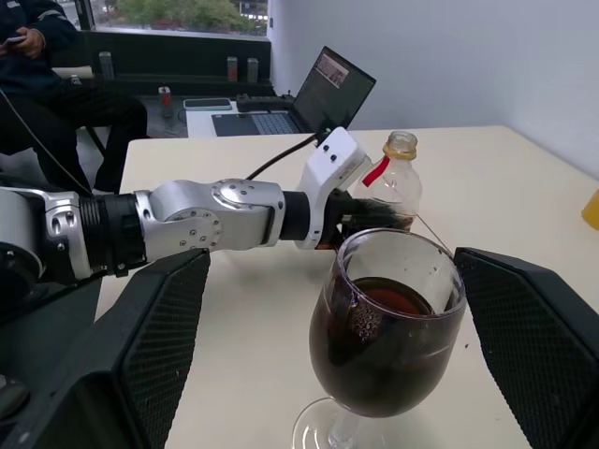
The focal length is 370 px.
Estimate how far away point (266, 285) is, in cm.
39.3
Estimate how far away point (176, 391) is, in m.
0.075
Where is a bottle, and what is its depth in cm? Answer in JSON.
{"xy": [391, 182], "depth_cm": 36.5}
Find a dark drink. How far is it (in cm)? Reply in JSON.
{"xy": [379, 360], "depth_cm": 17.2}
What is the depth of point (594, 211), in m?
0.556
